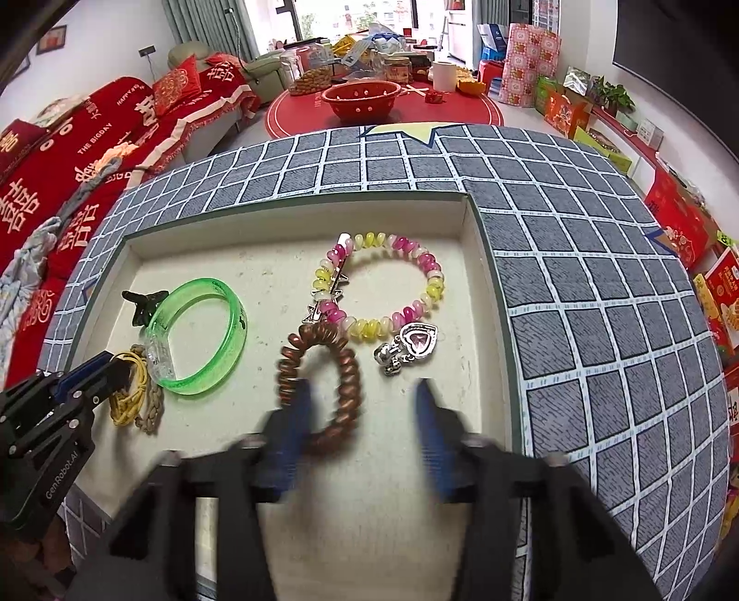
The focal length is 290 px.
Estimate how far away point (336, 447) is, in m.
0.121
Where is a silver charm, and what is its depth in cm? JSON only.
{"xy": [414, 343], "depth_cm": 13.8}
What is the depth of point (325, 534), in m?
0.101
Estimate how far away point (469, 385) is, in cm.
12.9
